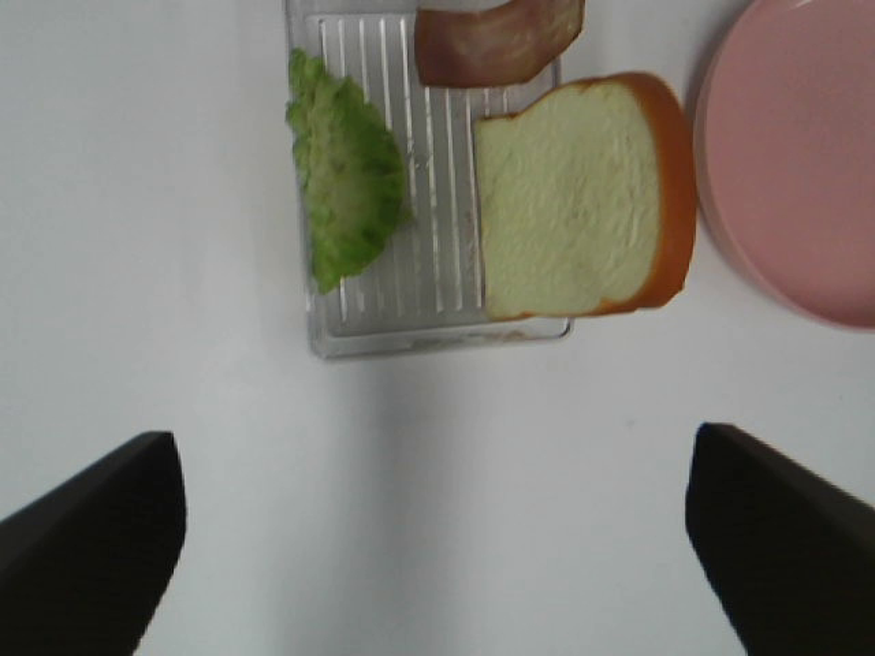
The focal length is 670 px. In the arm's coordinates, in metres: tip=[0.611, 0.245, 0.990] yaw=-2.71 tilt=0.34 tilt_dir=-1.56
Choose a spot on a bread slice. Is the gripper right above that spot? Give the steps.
Bread slice: pixel (588, 178)
Spot straight below the gripper: (359, 329)
Error right in the image ≈ 0.092 m
Error up in the image ≈ 0.075 m
Image right, in the arm's axes = (cos(yaw), sin(yaw)) = (cos(-2.71), sin(-2.71)) = (-0.908, -0.418)
Image up, in the arm's axes = (-sin(yaw), cos(yaw)) = (0.418, -0.908)
Move = error right × image right + error up × image up = 0.092 × (-0.908, -0.418) + 0.075 × (0.418, -0.908) = (-0.052, -0.107) m
New position = tip + move = (0.611, 0.245) + (-0.052, -0.107) = (0.559, 0.138) m
Length of the move = √((-0.052)² + (-0.107)²) = 0.119 m
Lined up (within 0.02 m)? 0.119 ≥ 0.02, so no
